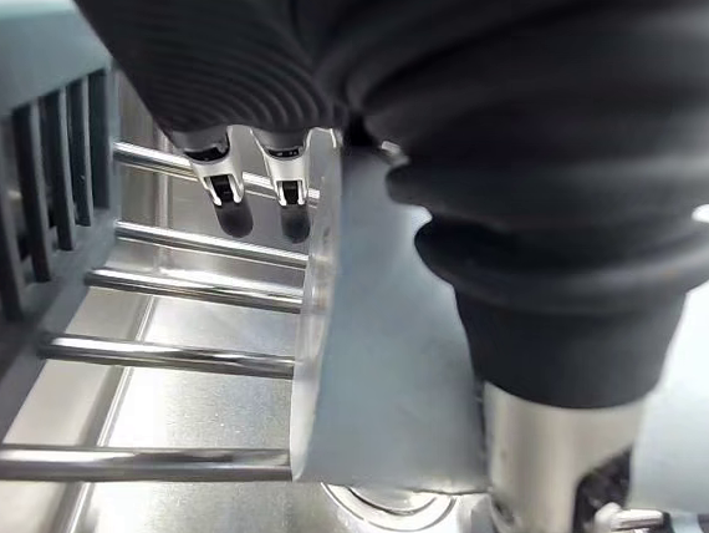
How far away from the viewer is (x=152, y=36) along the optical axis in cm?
6.3

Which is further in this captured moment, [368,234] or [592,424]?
[368,234]

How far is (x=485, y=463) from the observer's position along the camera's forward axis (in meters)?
0.08

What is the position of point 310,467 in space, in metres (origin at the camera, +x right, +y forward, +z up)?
(-0.009, 0.082, -0.043)

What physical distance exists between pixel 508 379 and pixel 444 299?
2.2 centimetres

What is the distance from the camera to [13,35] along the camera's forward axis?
7.7 cm

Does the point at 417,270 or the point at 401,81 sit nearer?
the point at 401,81

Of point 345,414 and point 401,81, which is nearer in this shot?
point 401,81

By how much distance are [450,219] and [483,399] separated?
0.04m

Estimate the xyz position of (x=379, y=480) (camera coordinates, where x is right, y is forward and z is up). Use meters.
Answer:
(0.006, 0.081, -0.045)

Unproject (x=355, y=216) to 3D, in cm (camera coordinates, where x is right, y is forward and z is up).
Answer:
(0.0, 8.3, 1.1)

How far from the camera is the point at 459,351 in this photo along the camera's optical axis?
0.08m

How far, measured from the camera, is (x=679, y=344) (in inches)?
3.18

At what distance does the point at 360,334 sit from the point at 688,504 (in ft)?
0.28

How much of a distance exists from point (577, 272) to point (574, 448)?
3.4cm

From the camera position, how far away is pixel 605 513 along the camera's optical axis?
6.9 cm

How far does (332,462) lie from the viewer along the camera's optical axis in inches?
3.16

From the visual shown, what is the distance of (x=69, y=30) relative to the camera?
97mm

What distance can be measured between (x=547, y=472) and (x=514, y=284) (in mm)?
38

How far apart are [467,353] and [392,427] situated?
0.073ft

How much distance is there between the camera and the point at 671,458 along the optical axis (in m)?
0.08
